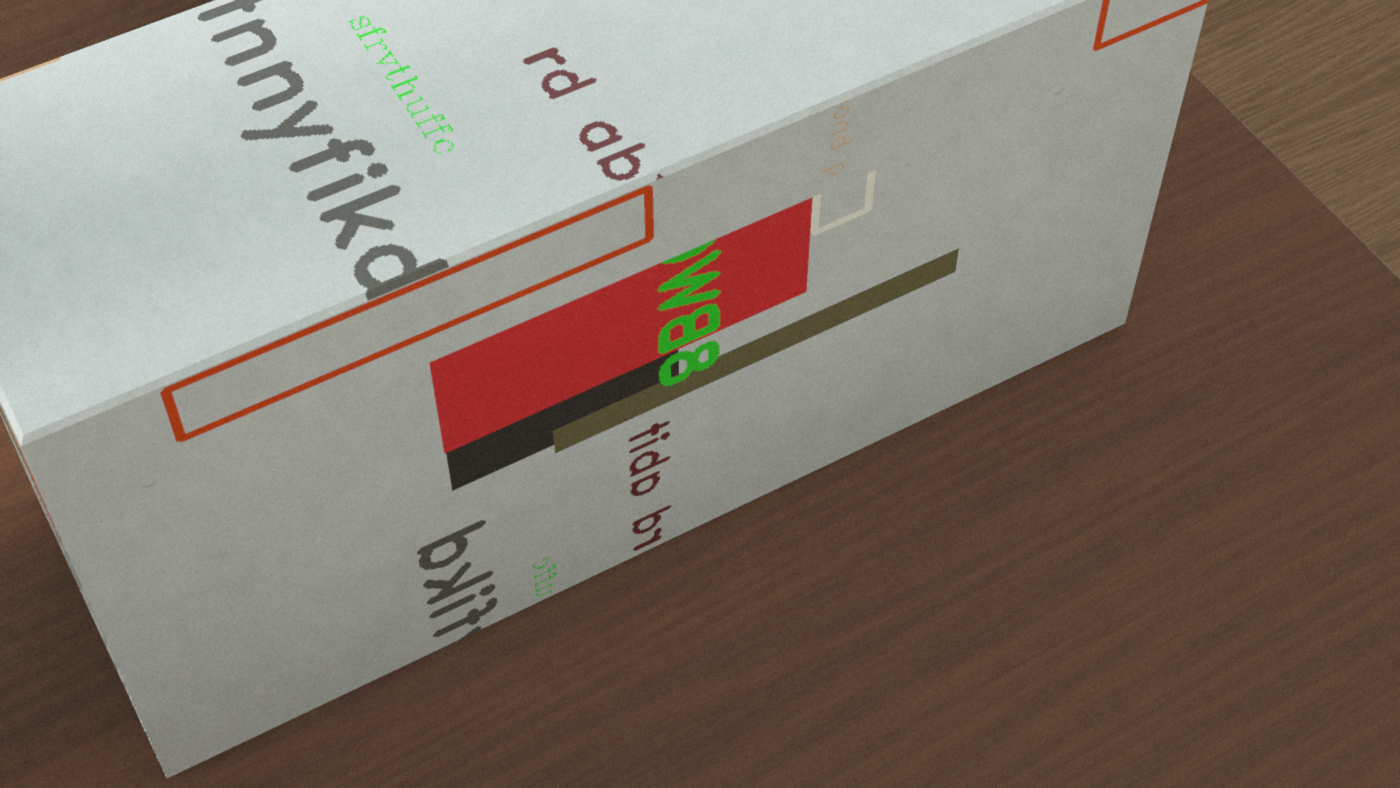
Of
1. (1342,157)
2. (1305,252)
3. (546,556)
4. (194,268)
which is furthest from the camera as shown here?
(1342,157)

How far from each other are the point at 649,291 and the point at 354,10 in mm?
57

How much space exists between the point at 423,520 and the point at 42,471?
6.5 cm

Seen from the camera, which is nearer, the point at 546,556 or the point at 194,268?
the point at 194,268

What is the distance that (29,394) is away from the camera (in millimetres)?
263

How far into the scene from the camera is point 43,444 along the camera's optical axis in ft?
0.857

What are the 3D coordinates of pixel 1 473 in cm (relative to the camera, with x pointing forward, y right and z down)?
(36.5, -11.8, 1.3)

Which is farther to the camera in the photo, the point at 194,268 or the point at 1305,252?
the point at 1305,252

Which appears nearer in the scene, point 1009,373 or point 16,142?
point 16,142

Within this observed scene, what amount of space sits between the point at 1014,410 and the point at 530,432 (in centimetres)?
9.9

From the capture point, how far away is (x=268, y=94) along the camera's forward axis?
29.3 centimetres

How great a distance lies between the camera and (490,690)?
0.341m

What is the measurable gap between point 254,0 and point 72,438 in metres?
0.074

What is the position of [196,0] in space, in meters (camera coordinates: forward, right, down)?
(0.433, -0.101, -0.079)

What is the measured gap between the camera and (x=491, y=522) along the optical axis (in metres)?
0.325

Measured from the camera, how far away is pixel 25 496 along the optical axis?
0.362 meters

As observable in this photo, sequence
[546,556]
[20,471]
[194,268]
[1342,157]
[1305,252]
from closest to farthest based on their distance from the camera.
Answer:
1. [194,268]
2. [546,556]
3. [20,471]
4. [1305,252]
5. [1342,157]

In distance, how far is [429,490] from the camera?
310mm

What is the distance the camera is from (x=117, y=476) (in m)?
0.273

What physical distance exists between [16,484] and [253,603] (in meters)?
0.077

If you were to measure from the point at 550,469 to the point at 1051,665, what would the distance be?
0.087 meters

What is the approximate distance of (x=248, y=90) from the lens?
29.3cm

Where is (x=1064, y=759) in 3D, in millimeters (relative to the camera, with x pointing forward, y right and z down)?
(334, 56, 56)
